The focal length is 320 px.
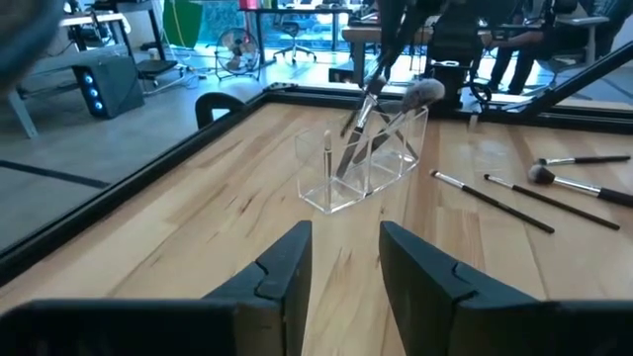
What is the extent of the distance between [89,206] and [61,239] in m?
0.044

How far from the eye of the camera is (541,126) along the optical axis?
557mm

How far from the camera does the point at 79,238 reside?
334 millimetres

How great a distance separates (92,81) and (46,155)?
872 mm

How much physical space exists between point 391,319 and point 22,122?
354.1 cm

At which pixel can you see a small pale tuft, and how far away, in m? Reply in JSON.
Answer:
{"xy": [539, 175], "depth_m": 0.401}

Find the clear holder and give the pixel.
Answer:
[365, 163]

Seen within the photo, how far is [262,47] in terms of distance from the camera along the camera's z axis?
4.278 m

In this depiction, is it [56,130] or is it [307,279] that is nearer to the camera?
[307,279]

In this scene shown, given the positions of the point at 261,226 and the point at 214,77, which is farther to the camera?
the point at 214,77

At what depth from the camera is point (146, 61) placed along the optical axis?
4.014 m

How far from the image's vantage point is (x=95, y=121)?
118.22 inches

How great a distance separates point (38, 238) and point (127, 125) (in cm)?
305.4

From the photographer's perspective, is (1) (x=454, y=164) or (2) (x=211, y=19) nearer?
(1) (x=454, y=164)

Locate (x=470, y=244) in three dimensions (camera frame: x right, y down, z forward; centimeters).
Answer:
(15.0, 6.3, 31.5)

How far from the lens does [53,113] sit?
3.192 metres

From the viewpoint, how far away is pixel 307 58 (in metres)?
4.370

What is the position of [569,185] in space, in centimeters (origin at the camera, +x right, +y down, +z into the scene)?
(31.3, 0.6, 39.5)

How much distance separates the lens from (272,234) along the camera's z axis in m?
0.335
